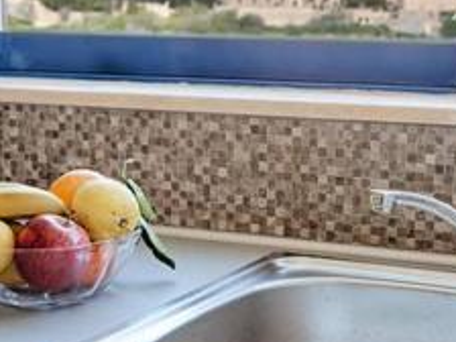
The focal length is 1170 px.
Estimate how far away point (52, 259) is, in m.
1.30
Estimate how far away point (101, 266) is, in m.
1.33
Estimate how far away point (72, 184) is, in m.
1.41
